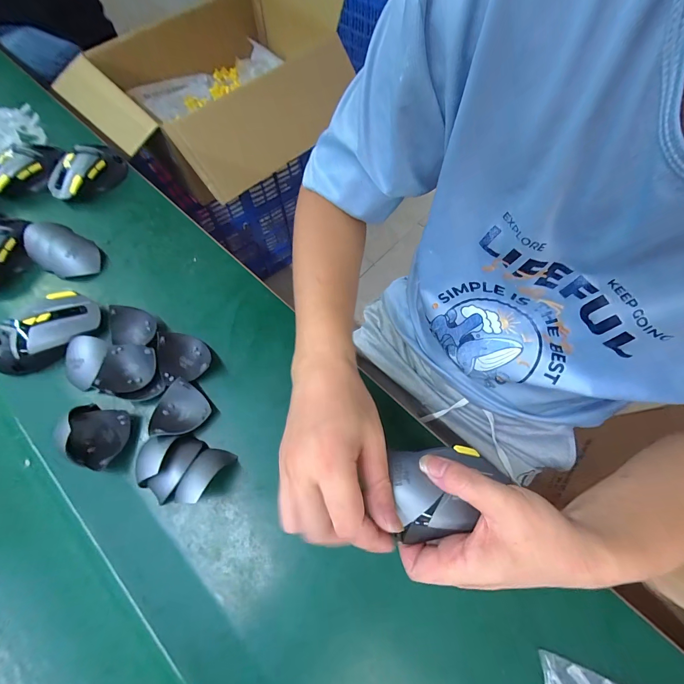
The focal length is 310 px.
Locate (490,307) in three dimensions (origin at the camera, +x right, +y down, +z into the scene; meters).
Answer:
(0.162, -0.038, 0.337)

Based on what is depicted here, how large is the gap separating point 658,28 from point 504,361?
263mm

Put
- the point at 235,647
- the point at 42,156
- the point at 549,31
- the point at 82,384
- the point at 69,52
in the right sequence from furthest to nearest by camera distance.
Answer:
the point at 69,52, the point at 42,156, the point at 82,384, the point at 235,647, the point at 549,31

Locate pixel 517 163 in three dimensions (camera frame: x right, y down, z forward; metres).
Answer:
(0.125, -0.127, 0.220)

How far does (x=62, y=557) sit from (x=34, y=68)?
1428 millimetres

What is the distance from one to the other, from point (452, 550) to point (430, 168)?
30.0 cm

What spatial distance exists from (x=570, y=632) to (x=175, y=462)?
1.276 feet

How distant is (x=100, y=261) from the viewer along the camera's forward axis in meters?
0.427

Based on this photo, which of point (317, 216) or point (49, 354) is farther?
point (49, 354)

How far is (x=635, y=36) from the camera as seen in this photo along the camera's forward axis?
0.508ft

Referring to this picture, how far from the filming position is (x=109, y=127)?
74.2cm

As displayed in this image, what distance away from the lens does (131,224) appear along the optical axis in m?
0.461

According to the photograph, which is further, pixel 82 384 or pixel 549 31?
pixel 82 384

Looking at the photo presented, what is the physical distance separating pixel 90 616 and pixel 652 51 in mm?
571

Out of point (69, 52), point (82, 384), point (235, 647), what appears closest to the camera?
point (235, 647)

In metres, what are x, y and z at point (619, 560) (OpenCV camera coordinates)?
(0.192, 0.152, 0.214)

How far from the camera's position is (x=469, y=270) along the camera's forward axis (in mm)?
319

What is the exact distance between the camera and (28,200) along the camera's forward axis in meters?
0.485

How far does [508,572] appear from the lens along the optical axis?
209 millimetres

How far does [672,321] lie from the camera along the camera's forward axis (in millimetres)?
217

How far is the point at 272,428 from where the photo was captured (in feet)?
1.111

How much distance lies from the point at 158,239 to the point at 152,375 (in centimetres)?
21.9

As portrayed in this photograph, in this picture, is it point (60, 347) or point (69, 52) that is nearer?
point (60, 347)
